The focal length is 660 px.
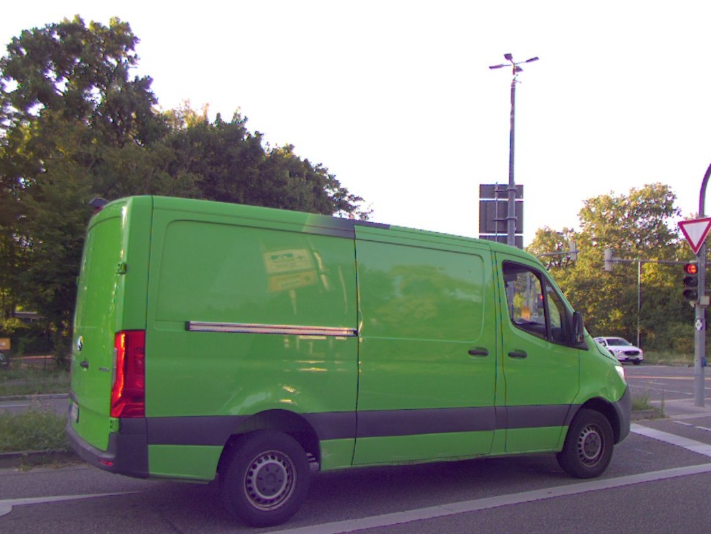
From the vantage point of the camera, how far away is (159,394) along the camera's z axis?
4416mm

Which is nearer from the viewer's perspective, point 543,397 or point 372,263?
point 372,263

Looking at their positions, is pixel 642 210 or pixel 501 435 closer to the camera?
pixel 501 435

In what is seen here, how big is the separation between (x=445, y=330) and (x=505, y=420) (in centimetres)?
105

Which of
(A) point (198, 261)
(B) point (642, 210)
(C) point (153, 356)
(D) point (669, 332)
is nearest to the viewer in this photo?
(C) point (153, 356)

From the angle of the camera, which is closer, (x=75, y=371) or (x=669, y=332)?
(x=75, y=371)

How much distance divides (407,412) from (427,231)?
154 centimetres

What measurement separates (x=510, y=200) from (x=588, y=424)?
88.2 ft

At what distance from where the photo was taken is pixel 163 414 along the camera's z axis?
14.6 feet

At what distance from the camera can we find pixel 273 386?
15.9 feet

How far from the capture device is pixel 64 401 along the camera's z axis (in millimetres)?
5440

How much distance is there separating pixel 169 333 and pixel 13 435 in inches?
136

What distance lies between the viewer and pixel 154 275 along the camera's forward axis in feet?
14.8

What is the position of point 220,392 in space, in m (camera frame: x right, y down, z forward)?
(-0.97, 0.87, 4.65)

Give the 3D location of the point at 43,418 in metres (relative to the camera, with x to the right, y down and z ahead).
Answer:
(-3.49, 1.62, 7.15)

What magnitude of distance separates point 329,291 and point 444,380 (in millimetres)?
1345

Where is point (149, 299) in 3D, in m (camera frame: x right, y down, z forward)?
(-1.42, 0.21, 4.49)

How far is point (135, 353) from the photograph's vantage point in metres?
4.38

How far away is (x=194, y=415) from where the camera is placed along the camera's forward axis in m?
4.49

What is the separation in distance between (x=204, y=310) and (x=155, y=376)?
1.85ft

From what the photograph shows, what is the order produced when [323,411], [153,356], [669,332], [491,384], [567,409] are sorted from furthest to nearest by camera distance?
[669,332]
[567,409]
[491,384]
[323,411]
[153,356]

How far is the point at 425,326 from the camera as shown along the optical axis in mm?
5701

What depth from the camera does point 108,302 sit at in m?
4.43
